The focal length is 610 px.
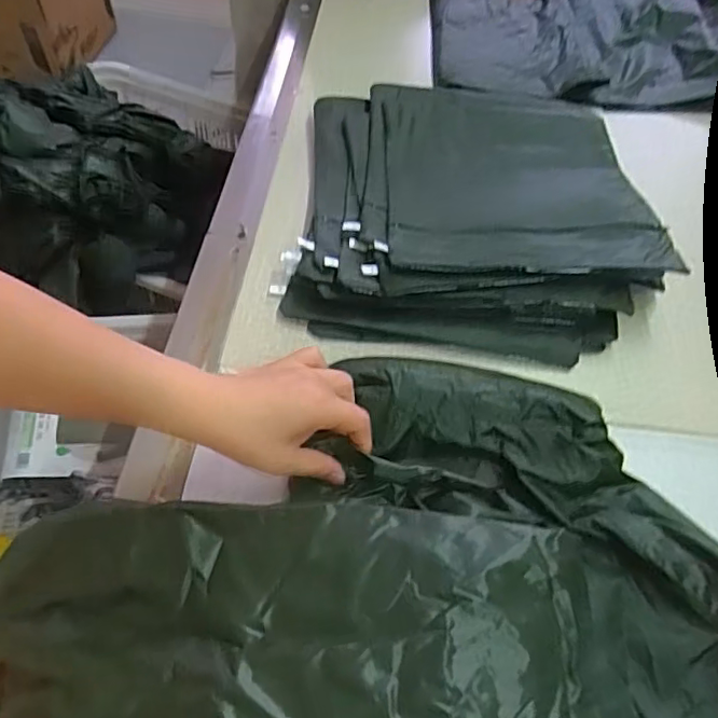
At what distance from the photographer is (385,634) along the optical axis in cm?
34.4

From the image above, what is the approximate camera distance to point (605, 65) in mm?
854

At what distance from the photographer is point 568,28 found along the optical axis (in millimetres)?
897

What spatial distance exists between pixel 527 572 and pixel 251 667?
16.6 cm

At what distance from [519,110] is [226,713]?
28.26 inches

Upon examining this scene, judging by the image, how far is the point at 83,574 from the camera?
0.39 metres

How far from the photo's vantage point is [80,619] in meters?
0.39

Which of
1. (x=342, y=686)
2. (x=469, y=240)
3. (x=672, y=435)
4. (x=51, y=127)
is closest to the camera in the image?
(x=342, y=686)

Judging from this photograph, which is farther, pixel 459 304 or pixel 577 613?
pixel 459 304

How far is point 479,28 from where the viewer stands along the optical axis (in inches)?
35.49

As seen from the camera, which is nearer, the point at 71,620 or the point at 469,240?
the point at 71,620

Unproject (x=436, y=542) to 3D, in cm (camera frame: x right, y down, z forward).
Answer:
(4.6, 11.0, 36.7)

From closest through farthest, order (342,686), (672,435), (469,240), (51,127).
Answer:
(342,686) → (672,435) → (469,240) → (51,127)

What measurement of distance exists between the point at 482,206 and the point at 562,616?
400mm

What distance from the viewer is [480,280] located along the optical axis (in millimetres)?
538

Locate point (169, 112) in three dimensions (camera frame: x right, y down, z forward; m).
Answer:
(-0.464, -0.604, 1.507)

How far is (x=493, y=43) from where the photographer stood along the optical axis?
2.871 ft

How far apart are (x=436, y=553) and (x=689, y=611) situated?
0.604 feet

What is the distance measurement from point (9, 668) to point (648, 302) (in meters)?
0.59

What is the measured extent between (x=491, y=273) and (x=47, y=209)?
841 mm

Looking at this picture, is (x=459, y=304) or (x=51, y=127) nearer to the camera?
(x=459, y=304)

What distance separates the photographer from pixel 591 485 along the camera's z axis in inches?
17.70

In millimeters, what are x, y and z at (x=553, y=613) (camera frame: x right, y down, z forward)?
(113, 148, 357)
